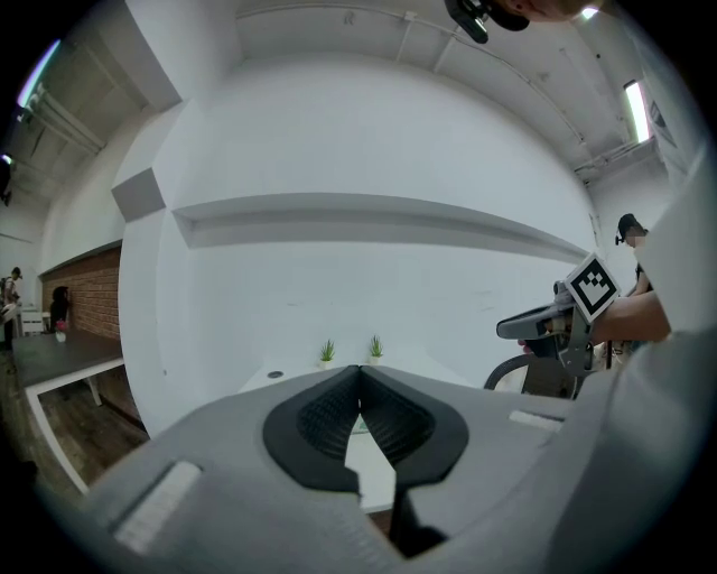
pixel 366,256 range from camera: 791 mm.
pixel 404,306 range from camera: 804 mm.
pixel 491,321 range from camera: 890 mm.
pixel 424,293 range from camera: 824 mm.
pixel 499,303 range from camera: 909 mm.
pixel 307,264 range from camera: 747 mm.
